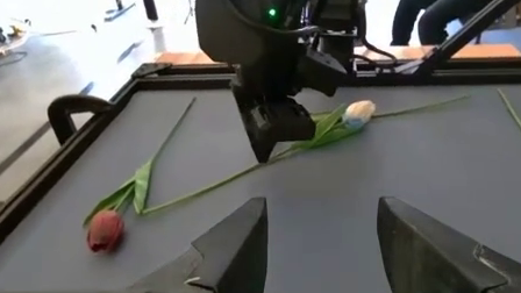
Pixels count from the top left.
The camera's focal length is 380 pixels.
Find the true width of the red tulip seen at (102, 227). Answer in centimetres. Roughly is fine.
Probably around 3 centimetres.
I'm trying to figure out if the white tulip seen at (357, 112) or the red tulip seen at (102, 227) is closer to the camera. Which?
The red tulip, I think.
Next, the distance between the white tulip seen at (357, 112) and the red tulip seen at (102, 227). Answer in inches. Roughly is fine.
Best guess: 14 inches.
